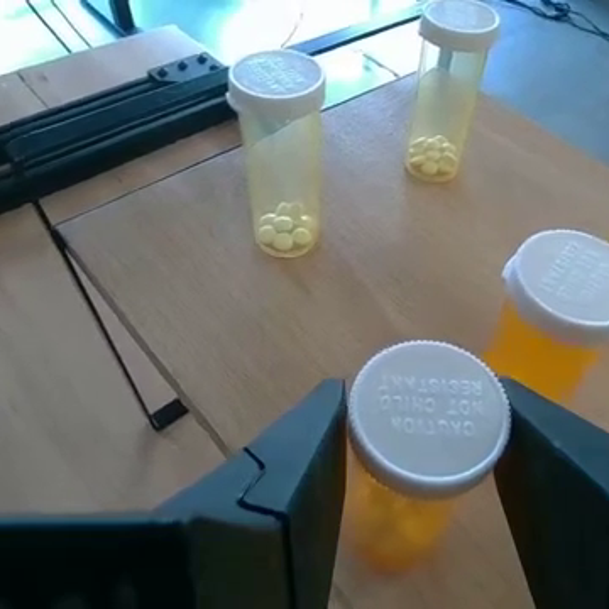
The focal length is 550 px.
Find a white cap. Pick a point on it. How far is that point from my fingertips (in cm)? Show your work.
Where the fingertips would meet: pixel (425, 397), depth ≈ 10.9 cm
White cap: pixel (427, 403), depth ≈ 9.1 cm
Forward = object depth - fingertip depth = 9.1 - 10.9 = -1.8 cm
Right of the fingertips ≈ -0.1 cm
Down from the fingertips ≈ -0.2 cm
Straight-line distance = √(forward² + right² + down²) = √((-1.8)² + (-0.1)² + (-0.2)²) = 1.8 cm
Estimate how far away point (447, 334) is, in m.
0.173
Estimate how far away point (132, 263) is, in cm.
18.2
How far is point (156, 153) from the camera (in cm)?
44.6
